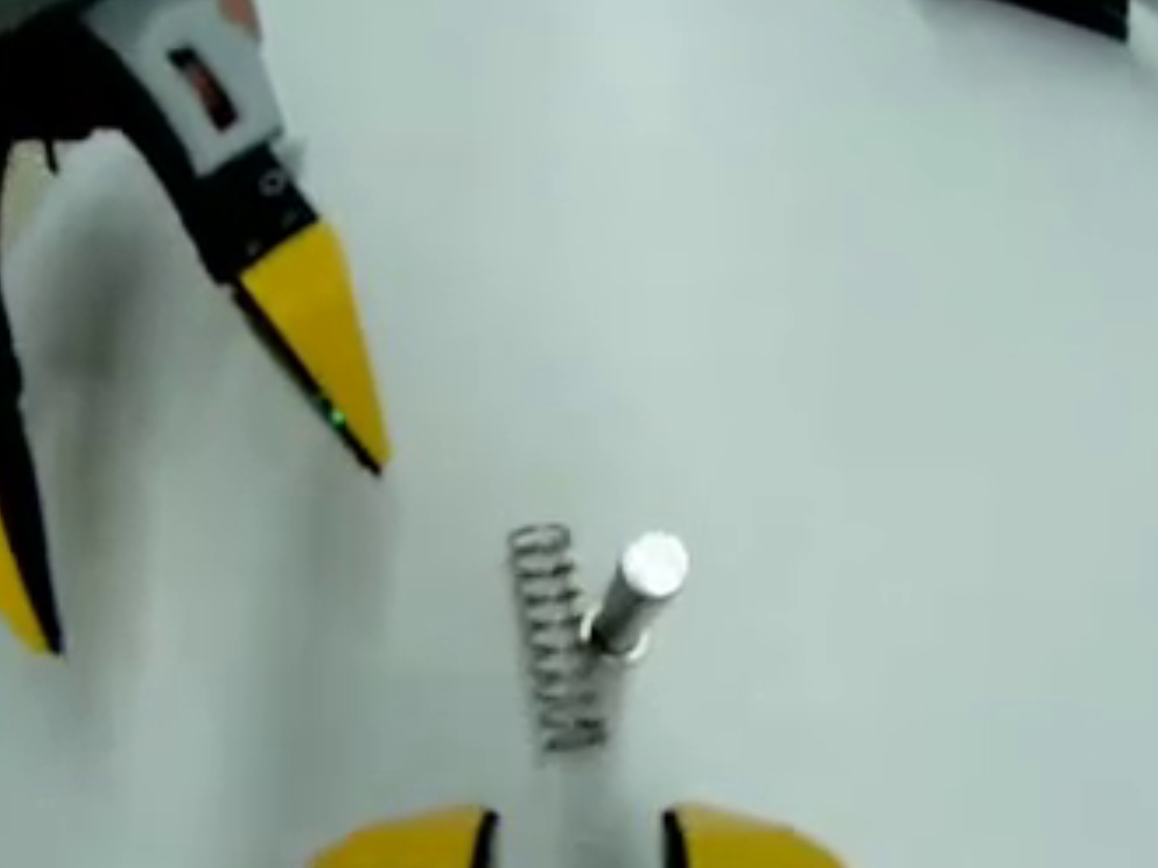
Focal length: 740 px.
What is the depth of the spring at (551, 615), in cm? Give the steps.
Physical size ≈ 5.5 cm
Opposite edges: (536, 525), (574, 750)
Apparent size = √((574 - 536)² + (750 - 525)²) = 228 px
Distance from the camera = focal length × physical size / apparent size = 740 × 5.5 / 228 = 17.9 cm
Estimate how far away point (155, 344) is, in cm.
19.6
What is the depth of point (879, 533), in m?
0.189
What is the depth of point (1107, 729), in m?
0.168
